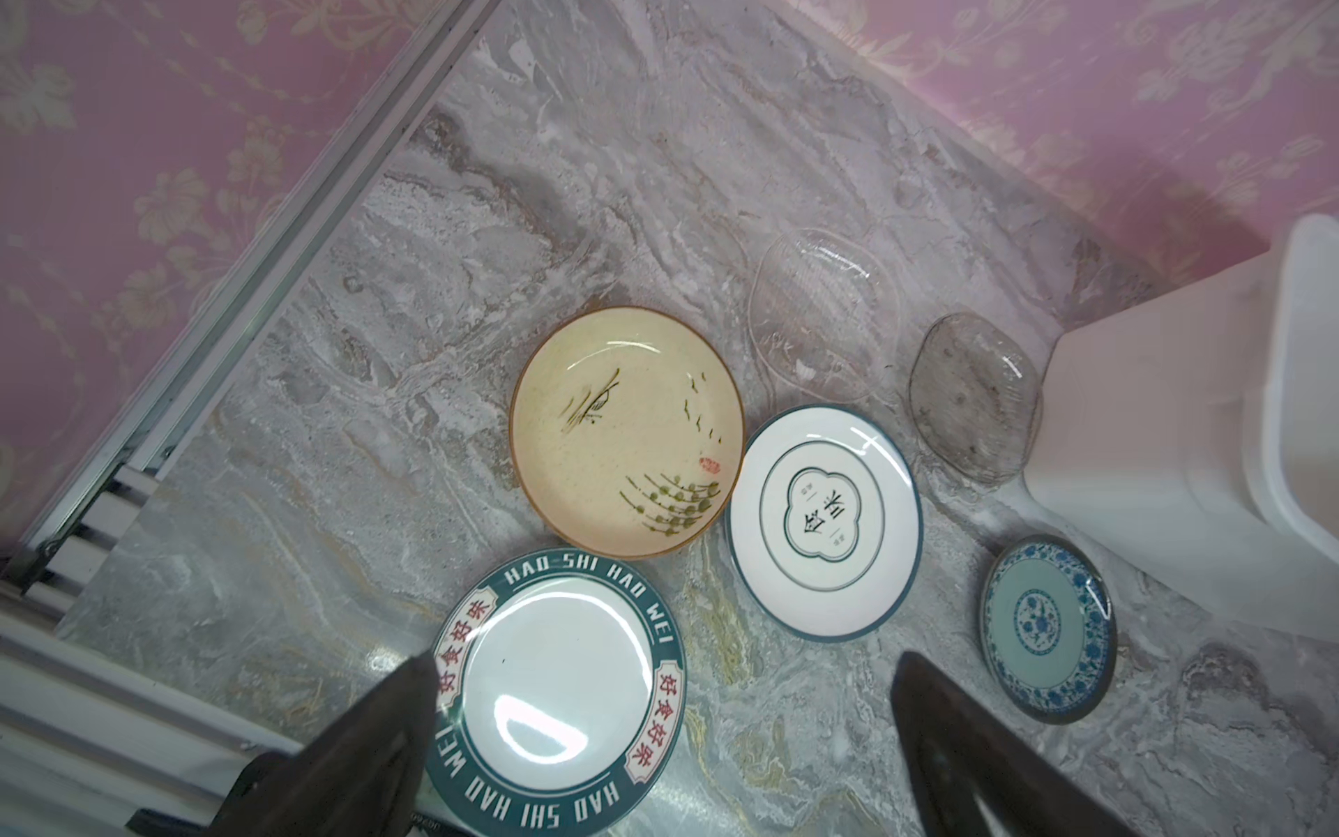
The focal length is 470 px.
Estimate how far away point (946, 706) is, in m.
0.077
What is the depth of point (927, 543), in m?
0.430
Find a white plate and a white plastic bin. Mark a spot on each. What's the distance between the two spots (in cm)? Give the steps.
White plate: at (825, 507), depth ≈ 40.7 cm
White plastic bin: at (1188, 437), depth ≈ 33.7 cm
Gap in the image plane ≈ 24.5 cm
Depth gap = 40.7 - 33.7 = 7.0 cm
Straight-line distance = √(gap in the image plane² + depth gap²) = √(24.5² + 7.0²) = 25.5 cm
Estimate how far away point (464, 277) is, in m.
0.373
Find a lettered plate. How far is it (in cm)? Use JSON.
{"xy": [560, 652], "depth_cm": 34.5}
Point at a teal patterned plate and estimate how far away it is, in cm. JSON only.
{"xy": [1048, 620], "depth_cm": 44.2}
